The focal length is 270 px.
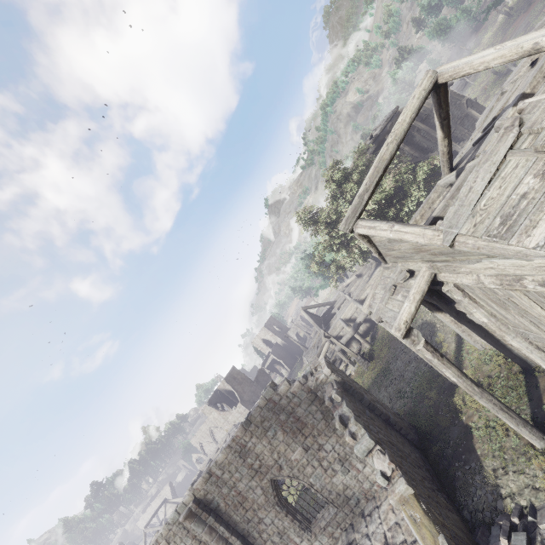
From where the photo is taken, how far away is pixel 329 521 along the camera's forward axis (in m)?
13.2

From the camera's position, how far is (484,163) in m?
5.65

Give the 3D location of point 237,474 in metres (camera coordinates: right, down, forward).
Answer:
(-1.79, 10.24, 13.80)

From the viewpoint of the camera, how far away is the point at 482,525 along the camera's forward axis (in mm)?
8258

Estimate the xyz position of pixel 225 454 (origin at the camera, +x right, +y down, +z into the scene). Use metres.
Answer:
(-2.39, 9.20, 13.79)

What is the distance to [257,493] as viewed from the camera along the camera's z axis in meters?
13.7

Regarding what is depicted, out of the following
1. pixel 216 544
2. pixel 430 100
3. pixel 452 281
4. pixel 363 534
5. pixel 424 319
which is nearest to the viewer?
pixel 452 281

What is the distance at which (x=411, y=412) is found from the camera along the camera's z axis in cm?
1474

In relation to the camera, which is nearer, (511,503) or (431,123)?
(511,503)

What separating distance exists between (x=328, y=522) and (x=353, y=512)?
4.45ft

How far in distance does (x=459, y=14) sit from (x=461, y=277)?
97982mm

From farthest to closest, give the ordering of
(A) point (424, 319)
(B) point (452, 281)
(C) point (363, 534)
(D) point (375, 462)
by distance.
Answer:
(A) point (424, 319) > (C) point (363, 534) > (D) point (375, 462) > (B) point (452, 281)

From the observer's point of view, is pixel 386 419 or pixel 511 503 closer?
pixel 511 503

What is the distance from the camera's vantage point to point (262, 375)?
5100cm

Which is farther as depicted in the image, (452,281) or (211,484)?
(211,484)

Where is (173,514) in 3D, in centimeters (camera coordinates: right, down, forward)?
(-514, 1255, 1412)

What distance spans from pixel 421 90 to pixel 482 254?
541 cm

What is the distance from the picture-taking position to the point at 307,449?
13281 millimetres

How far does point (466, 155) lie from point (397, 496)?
1315 cm

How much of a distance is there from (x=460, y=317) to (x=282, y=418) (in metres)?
9.13

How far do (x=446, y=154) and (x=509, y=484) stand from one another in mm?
11331

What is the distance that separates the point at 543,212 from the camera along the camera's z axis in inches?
177

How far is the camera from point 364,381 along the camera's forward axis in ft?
72.4
